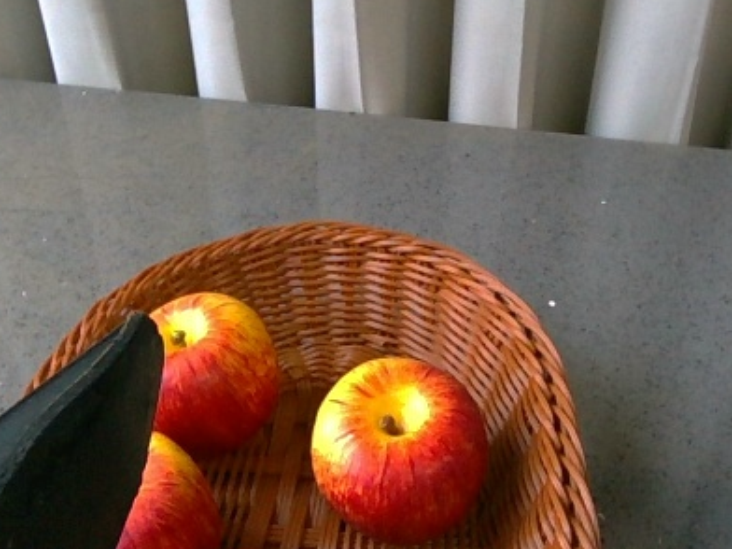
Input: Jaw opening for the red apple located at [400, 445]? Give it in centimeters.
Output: 7.0
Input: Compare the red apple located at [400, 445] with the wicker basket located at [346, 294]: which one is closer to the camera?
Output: red apple
